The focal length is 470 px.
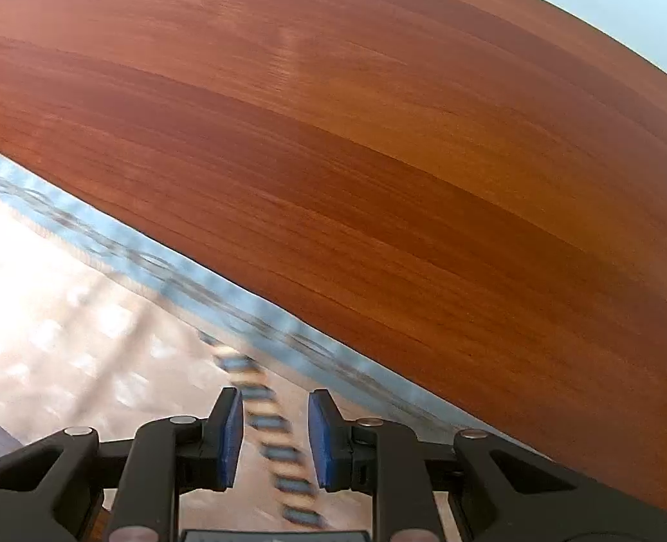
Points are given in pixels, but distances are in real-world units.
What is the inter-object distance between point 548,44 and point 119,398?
48.3 centimetres

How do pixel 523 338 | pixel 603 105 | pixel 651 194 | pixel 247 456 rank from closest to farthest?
pixel 247 456 < pixel 523 338 < pixel 651 194 < pixel 603 105

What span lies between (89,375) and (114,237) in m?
0.08

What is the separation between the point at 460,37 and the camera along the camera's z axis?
0.39 metres

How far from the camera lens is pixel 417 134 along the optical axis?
1.042 feet

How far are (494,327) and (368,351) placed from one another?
77 mm

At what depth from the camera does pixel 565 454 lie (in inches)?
9.23

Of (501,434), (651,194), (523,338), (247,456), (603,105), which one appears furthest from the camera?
(603,105)

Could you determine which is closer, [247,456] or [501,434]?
[247,456]

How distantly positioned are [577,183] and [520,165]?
5.2 centimetres

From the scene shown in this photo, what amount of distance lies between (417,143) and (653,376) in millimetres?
228

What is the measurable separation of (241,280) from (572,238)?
0.22 metres

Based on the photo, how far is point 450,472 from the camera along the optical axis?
0.09 metres

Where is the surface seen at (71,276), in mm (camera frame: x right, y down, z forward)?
(-142, 2, 232)

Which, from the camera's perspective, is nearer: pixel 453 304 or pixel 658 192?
pixel 453 304

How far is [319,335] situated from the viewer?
9.56 inches

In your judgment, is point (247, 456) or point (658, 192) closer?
point (247, 456)

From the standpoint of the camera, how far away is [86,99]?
11.49 inches

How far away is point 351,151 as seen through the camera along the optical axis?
301 mm

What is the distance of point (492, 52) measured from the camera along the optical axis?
38.3cm

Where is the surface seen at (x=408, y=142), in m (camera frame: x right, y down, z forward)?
(0.051, -0.086, 0.312)

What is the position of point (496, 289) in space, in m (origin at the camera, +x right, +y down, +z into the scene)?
(0.097, 0.010, 0.273)

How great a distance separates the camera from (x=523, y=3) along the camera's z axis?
17.65 inches
